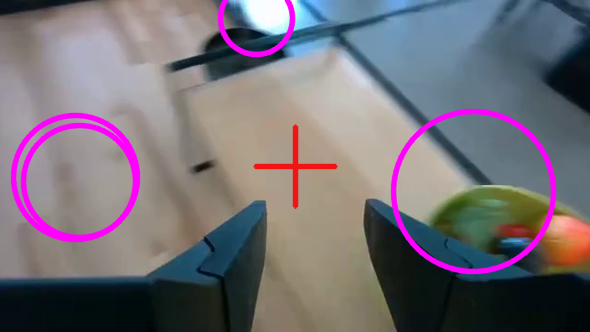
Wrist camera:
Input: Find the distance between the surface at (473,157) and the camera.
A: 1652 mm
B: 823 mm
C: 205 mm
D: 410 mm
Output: A
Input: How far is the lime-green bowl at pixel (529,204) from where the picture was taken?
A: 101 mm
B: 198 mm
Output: B
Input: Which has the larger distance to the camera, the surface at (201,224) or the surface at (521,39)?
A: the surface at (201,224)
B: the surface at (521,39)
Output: B
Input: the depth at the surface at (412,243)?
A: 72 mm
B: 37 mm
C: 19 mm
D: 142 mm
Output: A
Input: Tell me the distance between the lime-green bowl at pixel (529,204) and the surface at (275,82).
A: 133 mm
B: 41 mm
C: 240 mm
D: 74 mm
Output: C
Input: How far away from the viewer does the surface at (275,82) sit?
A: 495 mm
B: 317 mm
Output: B
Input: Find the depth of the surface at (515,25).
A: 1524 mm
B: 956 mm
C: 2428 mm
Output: C
